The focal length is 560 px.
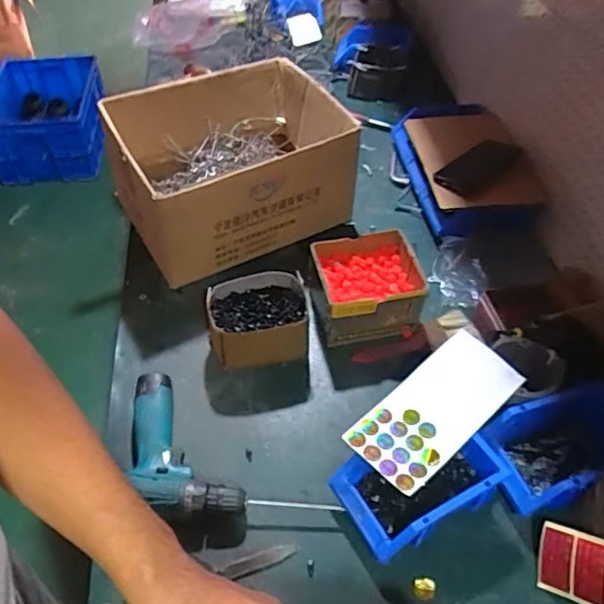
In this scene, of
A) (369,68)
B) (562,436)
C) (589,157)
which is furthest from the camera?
(369,68)

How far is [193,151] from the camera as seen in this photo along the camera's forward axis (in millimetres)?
1037

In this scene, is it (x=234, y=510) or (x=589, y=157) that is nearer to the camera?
(x=234, y=510)

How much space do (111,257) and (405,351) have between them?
1464mm

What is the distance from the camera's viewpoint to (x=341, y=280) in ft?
2.88

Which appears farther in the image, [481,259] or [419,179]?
[419,179]

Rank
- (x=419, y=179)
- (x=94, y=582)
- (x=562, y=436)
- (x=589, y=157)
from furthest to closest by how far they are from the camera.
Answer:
(x=419, y=179), (x=589, y=157), (x=562, y=436), (x=94, y=582)

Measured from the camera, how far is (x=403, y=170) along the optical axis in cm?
114.5

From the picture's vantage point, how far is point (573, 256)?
0.92 m

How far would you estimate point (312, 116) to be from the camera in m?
0.99

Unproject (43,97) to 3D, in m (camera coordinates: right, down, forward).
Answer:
(-1.137, -0.897, 2.399)

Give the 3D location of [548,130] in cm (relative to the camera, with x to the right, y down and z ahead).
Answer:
(40.8, -28.4, 96.7)

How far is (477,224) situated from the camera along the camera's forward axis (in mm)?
964

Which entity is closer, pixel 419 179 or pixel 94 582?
pixel 94 582

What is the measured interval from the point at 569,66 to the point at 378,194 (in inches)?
14.70

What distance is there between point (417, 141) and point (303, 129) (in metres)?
0.26

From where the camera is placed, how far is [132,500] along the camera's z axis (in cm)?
37.5

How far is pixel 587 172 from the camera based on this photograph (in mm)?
890

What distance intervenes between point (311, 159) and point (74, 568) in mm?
736

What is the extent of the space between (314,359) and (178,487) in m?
0.29

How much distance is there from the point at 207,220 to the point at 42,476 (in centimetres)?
57.7

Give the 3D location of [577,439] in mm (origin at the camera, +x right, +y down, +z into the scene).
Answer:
(360, 181, 752)

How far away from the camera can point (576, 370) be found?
0.78 meters
